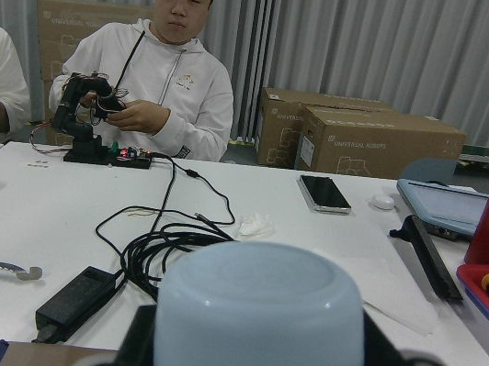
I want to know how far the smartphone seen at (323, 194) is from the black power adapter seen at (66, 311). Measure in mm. 609 mm
